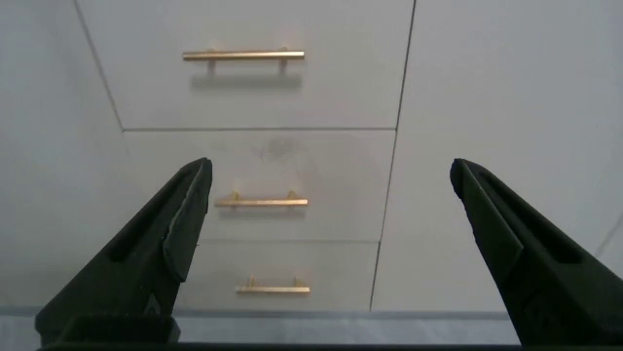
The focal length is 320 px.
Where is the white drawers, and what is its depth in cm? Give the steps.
Location: (263, 97)
Edge pixels: (101, 64), (401, 64)
Span in pixels = 401 - 101 = 300 px
Actual span ≈ 39.1 cm
Depth = focal length × actual span / span in pixels = 320 × 39.1 / 300 = 41.7 cm
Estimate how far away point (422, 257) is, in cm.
63.1
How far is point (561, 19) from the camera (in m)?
0.38
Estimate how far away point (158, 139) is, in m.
0.48
